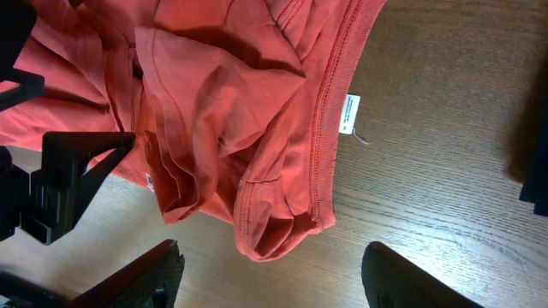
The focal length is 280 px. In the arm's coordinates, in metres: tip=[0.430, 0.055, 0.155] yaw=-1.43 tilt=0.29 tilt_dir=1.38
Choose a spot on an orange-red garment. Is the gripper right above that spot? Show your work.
Orange-red garment: at (216, 75)
Where the gripper would land: (323, 134)
Error right in the image ≈ -0.076 m
Error up in the image ≈ 0.051 m
Image right, in the arm's axes = (cos(yaw), sin(yaw)) = (cos(-1.43), sin(-1.43)) = (0.140, -0.990)
Image up, in the arm's axes = (-sin(yaw), cos(yaw)) = (0.990, 0.140)
Move = error right × image right + error up × image up = -0.076 × (0.140, -0.990) + 0.051 × (0.990, 0.140) = (0.040, 0.082) m
Target = tip + move = (0.430, 0.055) + (0.040, 0.082) = (0.470, 0.137) m
Length of the move = √(0.040² + 0.082²) = 0.091 m
Lined up (within 0.02 m)? 0.091 ≥ 0.02, so no
